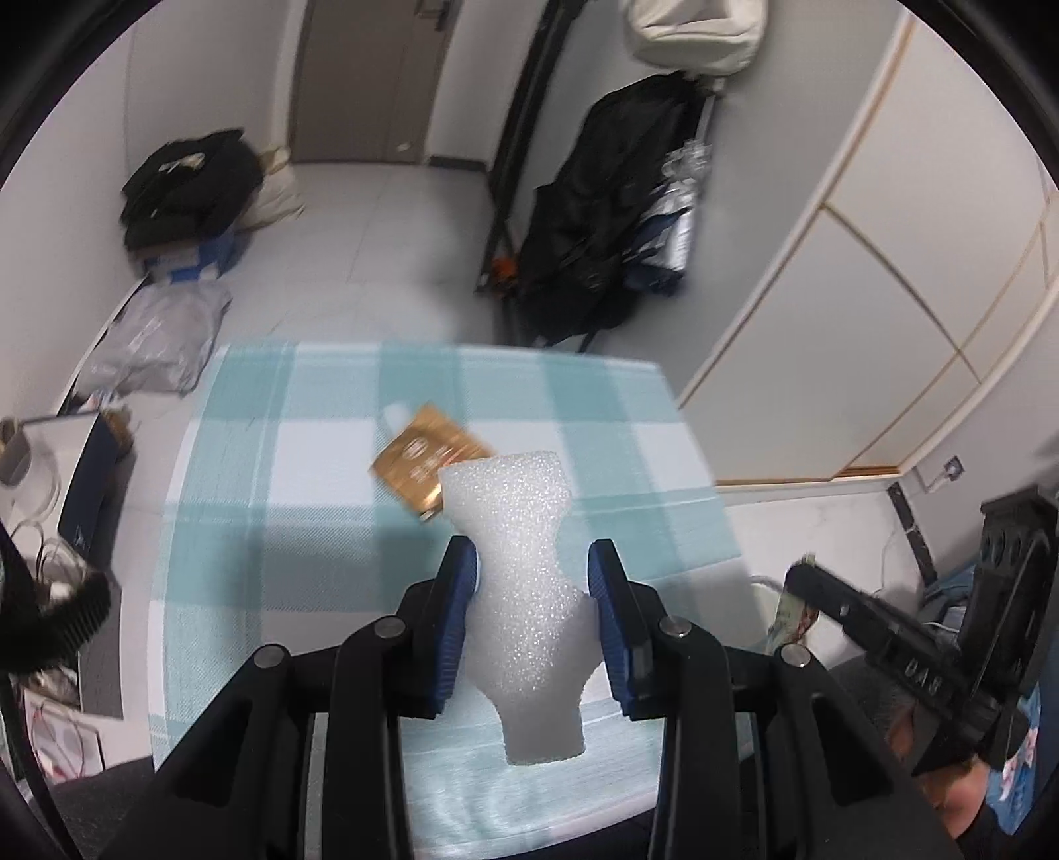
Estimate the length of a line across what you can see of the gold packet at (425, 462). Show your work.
Real size ≈ 6.3 cm
Edge pixels: (396, 494), (460, 427)
Size in the image = √((460 - 396)² + (494 - 427)²) = 93 px
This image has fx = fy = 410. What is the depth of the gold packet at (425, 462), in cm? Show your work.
Distance = focal length × real size / size in the image = 410 × 6.3 / 93 = 27.8 cm
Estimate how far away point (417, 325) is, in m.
1.003
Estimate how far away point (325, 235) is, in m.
1.182
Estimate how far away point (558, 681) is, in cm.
9.3
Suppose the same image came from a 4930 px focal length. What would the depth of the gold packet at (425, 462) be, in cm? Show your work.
Distance = focal length × real size / size in the image = 4930 × 6.3 / 93 = 334.0 cm
